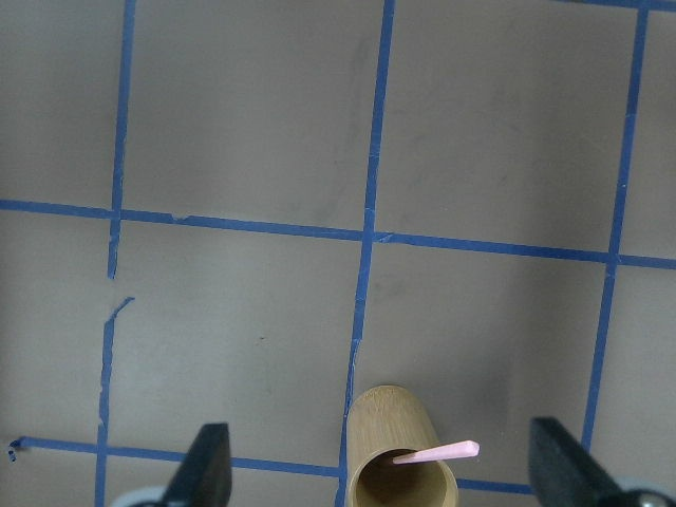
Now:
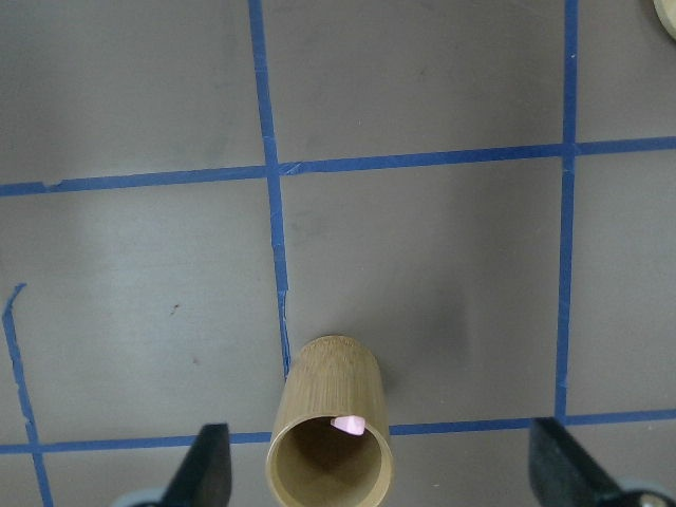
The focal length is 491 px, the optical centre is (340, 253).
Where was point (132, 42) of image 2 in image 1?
[274, 117]
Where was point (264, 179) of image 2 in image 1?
[360, 242]
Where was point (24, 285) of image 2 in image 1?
[132, 299]
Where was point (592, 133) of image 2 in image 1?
[632, 248]
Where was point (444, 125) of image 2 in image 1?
[514, 222]
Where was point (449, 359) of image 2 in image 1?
[490, 422]
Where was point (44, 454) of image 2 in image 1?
[109, 457]
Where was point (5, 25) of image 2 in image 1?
[173, 85]
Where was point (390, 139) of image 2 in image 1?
[469, 227]
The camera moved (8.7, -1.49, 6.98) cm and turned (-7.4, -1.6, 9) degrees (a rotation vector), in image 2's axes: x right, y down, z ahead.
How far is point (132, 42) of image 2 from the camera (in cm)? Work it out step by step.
Same point in image 1: (274, 117)
Lens distortion: small
Without the rotation = (274, 117) rotated by (7.4, 1.6, -9) degrees = (259, 58)
Parallax in x = 259 - 132 = 127 px
Pixels from centre = 259 - 340 = -81 px
Depth = (focal length · move right - pixels from centre · move ahead) / parallax = (491 · 8.7 - (-81) · 6.98) / 127 = (4271.7 - (-565.38)) / 127 = 4837.08 / 127 = 38.1 cm
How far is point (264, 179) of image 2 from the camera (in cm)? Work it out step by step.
Same point in image 1: (360, 242)
Lens distortion: small
Without the rotation = (360, 242) rotated by (7.4, 1.6, -9) degrees = (367, 174)
Parallax in x = 367 - 264 = 103 px
Pixels from centre = 367 - 340 = 27 px
Depth = (focal length · move right - pixels from centre · move ahead) / parallax = (491 · 8.7 - 27 · 6.98) / 103 = (4271.7 - 188.46) / 103 = 4083.24 / 103 = 39.6 cm
